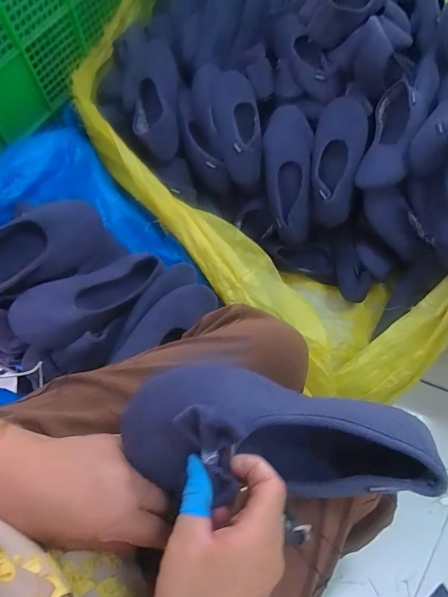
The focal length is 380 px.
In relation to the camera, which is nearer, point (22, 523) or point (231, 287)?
point (22, 523)

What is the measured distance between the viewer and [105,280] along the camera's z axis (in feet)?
2.036

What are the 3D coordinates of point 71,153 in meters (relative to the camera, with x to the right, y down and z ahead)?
(-0.329, -0.306, 0.861)

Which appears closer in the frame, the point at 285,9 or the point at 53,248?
the point at 53,248

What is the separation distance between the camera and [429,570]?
0.692 metres

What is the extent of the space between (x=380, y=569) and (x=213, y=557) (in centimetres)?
67.8

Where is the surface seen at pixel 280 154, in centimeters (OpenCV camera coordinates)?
(12.3, -30.9, 87.1)

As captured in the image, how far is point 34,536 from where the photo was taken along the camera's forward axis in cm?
23.8

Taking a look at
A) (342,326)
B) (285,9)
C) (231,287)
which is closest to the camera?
(231,287)

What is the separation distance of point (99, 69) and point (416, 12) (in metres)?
0.848

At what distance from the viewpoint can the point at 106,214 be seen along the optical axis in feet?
2.625

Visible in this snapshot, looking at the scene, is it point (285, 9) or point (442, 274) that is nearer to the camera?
point (442, 274)

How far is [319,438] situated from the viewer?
0.308m

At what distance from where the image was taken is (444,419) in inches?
31.91

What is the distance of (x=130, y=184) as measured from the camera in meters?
0.821

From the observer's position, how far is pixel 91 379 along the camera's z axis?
0.383m

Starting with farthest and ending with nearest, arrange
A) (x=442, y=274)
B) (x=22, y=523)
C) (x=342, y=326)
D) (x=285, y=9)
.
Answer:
(x=285, y=9)
(x=342, y=326)
(x=442, y=274)
(x=22, y=523)

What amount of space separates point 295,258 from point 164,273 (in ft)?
1.317

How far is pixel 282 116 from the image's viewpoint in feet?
2.885

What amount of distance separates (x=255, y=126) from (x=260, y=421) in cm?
75.9

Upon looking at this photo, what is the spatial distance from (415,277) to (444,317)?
5.28 inches

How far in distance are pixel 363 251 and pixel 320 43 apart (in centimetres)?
48.6

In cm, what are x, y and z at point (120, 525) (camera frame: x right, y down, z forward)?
(-7.0, 15.3, 24.5)
